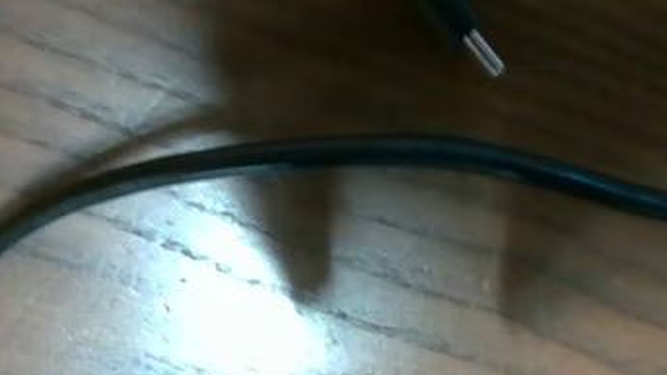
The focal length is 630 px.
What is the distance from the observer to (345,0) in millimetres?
93

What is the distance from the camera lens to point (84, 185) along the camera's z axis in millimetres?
106

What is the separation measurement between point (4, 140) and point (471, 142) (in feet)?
0.240

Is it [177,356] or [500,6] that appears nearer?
[500,6]

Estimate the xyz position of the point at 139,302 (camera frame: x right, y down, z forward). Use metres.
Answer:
(-0.034, 0.020, 0.114)

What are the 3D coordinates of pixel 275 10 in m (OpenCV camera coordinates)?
(-0.008, -0.025, 0.094)

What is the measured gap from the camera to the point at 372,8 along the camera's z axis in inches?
3.68

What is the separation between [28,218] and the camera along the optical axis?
4.25 inches

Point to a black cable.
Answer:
[349, 156]

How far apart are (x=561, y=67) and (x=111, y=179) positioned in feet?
0.239

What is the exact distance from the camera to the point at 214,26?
96 millimetres

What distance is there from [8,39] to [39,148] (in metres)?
0.017

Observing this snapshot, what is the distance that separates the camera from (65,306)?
4.53 inches

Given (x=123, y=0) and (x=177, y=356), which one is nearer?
(x=123, y=0)

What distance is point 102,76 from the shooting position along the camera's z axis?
3.91 inches

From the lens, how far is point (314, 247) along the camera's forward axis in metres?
0.108

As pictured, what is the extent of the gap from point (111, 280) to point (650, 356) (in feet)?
0.328
